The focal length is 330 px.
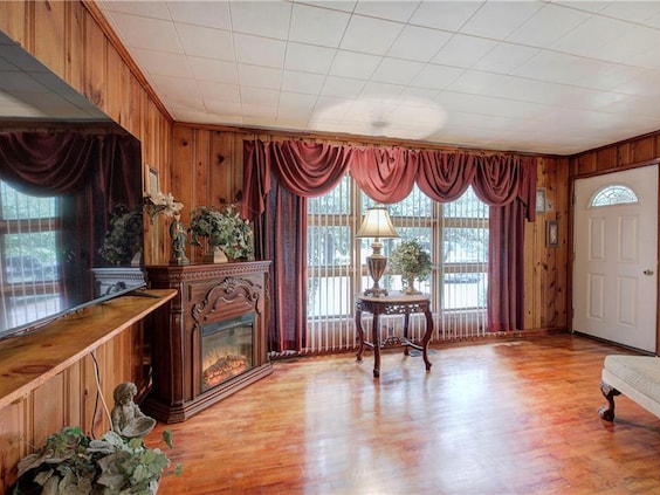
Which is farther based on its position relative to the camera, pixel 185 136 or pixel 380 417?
pixel 185 136

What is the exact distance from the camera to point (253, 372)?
113 inches

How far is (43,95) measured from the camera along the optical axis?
1.04 meters

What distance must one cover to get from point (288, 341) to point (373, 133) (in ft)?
7.81

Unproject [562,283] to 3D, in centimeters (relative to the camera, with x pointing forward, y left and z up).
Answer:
(433, -313, -49)

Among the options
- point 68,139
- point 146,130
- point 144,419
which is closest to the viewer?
point 68,139

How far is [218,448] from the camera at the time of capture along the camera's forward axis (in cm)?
195

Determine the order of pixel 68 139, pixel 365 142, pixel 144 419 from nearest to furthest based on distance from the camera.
pixel 68 139 → pixel 144 419 → pixel 365 142

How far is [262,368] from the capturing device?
2.98m

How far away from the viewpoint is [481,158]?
384 centimetres

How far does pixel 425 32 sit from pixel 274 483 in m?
2.53

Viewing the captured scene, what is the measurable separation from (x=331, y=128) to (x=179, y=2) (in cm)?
188

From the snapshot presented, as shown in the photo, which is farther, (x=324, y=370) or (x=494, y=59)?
(x=324, y=370)

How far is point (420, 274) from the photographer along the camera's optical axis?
10.6ft

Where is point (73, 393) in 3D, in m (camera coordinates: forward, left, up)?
(1.55, 1.20, -0.68)

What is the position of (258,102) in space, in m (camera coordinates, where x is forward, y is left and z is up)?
(2.73, 0.59, 1.21)

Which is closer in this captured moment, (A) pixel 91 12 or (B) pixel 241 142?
(A) pixel 91 12

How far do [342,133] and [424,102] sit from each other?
3.43 ft

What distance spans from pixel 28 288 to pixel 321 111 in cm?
249

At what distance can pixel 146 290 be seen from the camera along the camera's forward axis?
205 centimetres

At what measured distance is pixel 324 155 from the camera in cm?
341

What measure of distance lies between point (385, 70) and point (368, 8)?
2.01ft

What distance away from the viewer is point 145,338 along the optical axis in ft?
8.22
